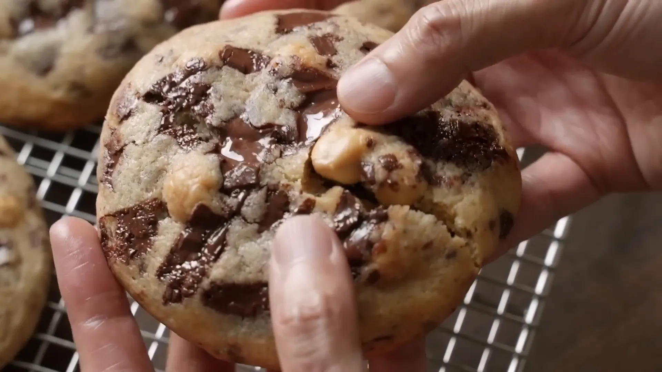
<question>For this image, determine the depth of the chocolate chip cookie near (x=285, y=162). Reply in plain English.</question>
<answer>The chocolate chip cookie near (x=285, y=162) sits about 22.5 cm away.</answer>
<question>Does the chocolate chip cookie near (x=285, y=162) stretch wider than 20 cm?</question>
<answer>No</answer>
